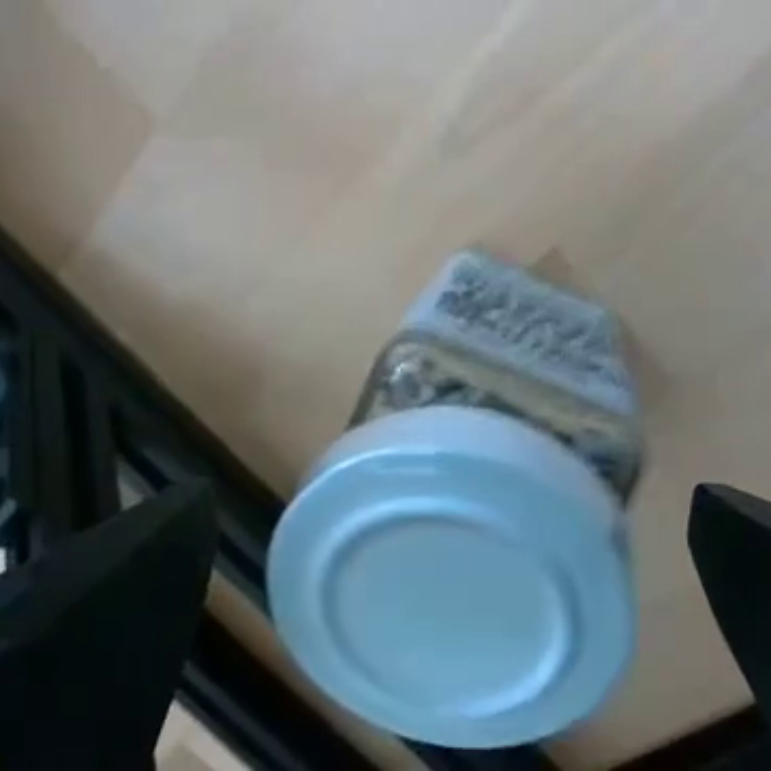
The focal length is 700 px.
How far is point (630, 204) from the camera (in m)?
0.162
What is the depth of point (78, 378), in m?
0.189
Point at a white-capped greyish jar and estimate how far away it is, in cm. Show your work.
Position in the image: (448, 570)
Opposite edges: (348, 432), (634, 603)
Span in the image = sqrt((634 - 348)^2 + (603 - 432)^2) = 333 px
True span ≈ 3.9 cm
Depth = focal length * true span / span in the image = 700 * 3.9 / 333 = 8.2 cm
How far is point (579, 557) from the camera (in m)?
0.079
